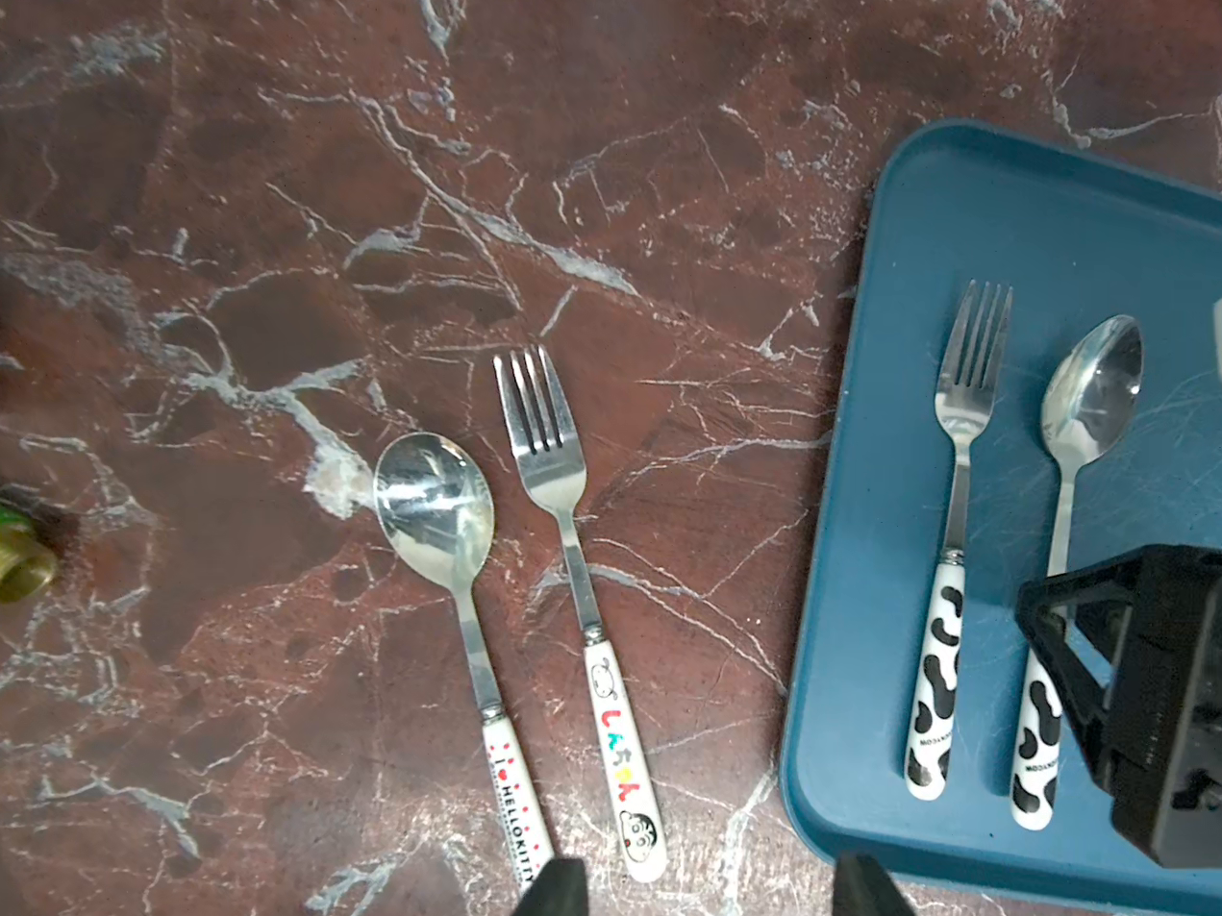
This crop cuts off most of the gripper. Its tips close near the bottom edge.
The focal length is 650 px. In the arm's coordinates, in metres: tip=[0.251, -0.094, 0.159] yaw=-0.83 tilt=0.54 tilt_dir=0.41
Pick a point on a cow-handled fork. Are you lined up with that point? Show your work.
Cow-handled fork: pixel (970, 392)
Spot straight below the gripper: (635, 676)
Offset right in the picture ≈ 0.129 m
Offset up in the picture ≈ 0.101 m
Picture right, in the arm's axes = (cos(yaw), sin(yaw)) = (cos(-0.83), sin(-0.83)) = (0.675, -0.738)
Picture up, in the arm's axes = (-sin(yaw), cos(yaw)) = (0.738, 0.675)
Move = offset right * picture right + offset up * picture up = 0.129 * (0.675, -0.738) + 0.101 * (0.738, 0.675) = (0.162, -0.027) m
New position = tip + move = (0.251, -0.094) + (0.162, -0.027) = (0.413, -0.121) m
Length of the move = sqrt(0.162^2 + (-0.027)^2) = 0.164 m
Lined up (within 0.02 m)? 0.164 >= 0.02, so no
